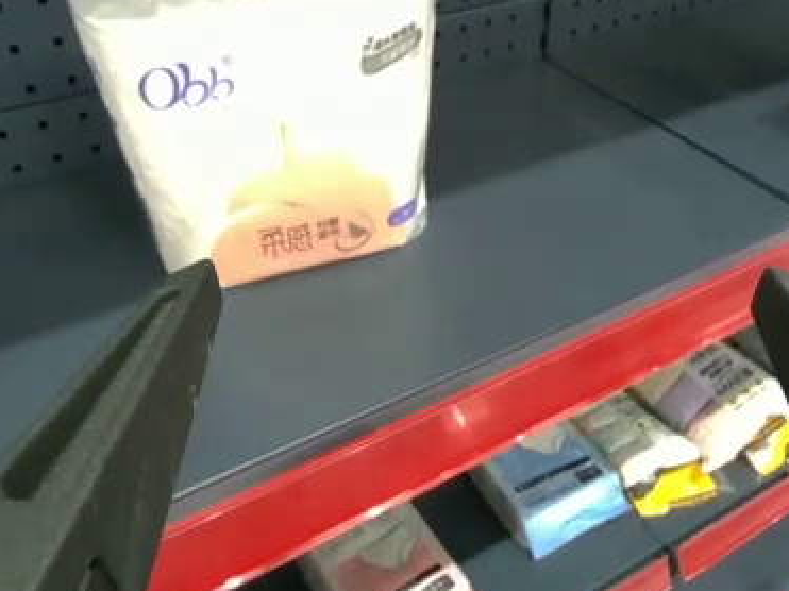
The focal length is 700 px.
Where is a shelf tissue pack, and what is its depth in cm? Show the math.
Position in the image: (258, 24)
Endpoints: (107, 106), (428, 106)
Apparent size = 428 - 107 = 321 px
Actual size ≈ 15.7 cm
Distance from the camera = focal length · actual size / apparent size = 700 · 15.7 / 321 = 34.2 cm
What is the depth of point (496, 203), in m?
0.466
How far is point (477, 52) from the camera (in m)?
0.607
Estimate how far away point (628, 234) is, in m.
0.434
